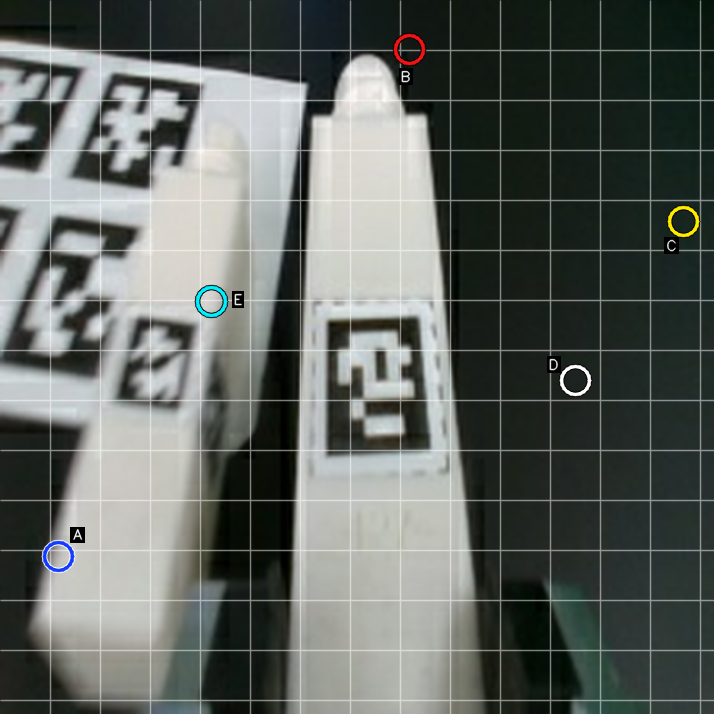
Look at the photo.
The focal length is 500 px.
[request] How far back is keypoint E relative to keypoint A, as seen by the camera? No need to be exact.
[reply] Keypoint E is 3 cm farther back.
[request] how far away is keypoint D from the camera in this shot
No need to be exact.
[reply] Approximately 19 cm.
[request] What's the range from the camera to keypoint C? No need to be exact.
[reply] Approximately 23 cm.
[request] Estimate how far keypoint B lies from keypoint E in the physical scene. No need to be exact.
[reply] Roughly 16 cm in a straight line.
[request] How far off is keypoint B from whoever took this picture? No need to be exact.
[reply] I'd say 27 cm.
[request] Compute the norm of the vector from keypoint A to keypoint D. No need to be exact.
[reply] About 17 cm.
